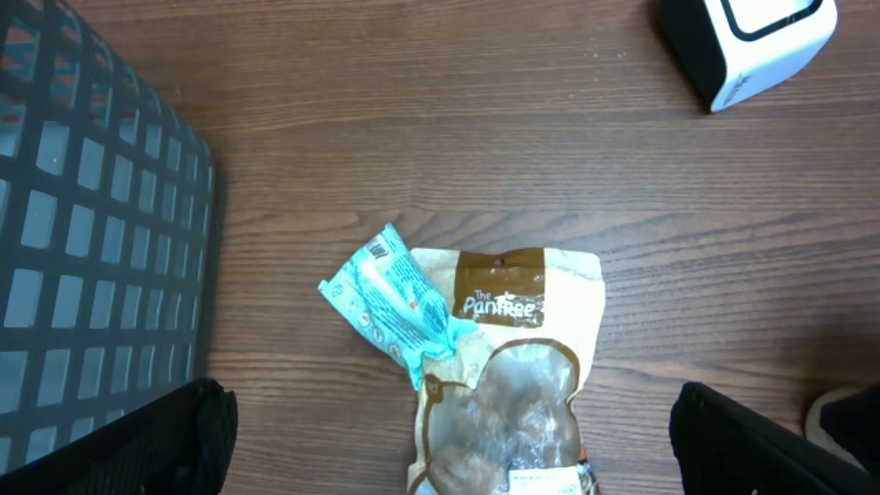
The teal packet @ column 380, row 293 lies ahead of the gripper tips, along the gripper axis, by 21.5 centimeters.
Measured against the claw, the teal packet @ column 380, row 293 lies left.
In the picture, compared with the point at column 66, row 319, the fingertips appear lower.
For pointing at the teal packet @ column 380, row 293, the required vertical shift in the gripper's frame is down.
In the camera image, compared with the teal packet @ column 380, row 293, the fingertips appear lower.
